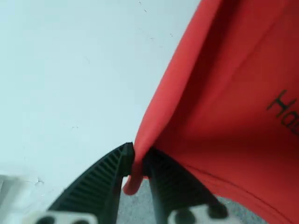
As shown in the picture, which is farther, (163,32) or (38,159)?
(38,159)

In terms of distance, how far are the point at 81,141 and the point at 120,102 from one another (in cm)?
11.3

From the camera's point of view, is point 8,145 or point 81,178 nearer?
point 81,178

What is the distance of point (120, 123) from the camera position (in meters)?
0.405

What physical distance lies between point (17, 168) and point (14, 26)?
0.274 m

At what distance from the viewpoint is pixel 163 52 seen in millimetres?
345

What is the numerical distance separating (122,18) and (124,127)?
19.7cm

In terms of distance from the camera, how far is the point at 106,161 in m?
0.111

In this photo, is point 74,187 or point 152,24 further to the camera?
point 152,24

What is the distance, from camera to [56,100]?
0.353m

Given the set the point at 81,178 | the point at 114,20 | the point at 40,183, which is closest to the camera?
the point at 81,178

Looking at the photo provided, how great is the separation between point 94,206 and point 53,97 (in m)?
0.307

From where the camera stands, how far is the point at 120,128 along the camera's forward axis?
1.350ft

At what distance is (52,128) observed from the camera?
382 millimetres

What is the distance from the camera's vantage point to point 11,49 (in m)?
0.294

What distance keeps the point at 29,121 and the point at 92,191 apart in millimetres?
331

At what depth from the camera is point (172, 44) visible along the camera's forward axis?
0.342 metres

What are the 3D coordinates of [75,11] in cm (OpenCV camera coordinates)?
(-10.0, -13.7, 28.7)

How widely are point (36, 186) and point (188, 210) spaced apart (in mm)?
472

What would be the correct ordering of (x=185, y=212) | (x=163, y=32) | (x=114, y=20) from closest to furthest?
(x=185, y=212) → (x=114, y=20) → (x=163, y=32)

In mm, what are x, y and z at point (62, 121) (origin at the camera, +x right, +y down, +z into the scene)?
(-154, 17, 378)

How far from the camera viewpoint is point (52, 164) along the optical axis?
1.409 ft

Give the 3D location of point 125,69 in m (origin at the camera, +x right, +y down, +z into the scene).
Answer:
(-0.039, -0.070, 0.348)
